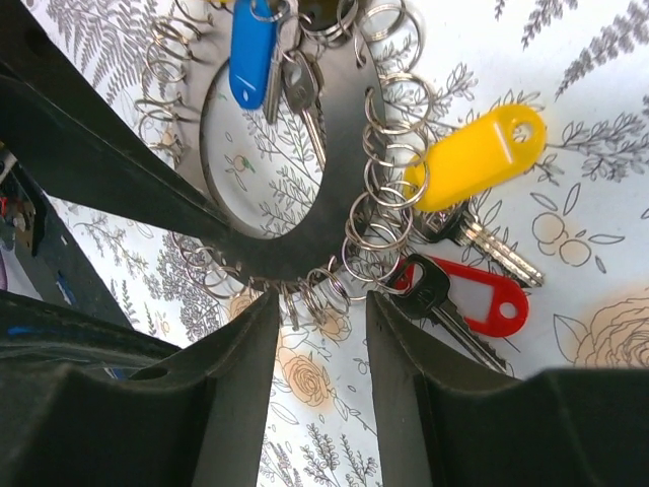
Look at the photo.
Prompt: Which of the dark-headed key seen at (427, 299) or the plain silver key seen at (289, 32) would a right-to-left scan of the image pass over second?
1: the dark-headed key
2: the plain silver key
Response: 2

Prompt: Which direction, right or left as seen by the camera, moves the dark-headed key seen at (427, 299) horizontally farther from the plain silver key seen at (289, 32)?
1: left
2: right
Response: 2

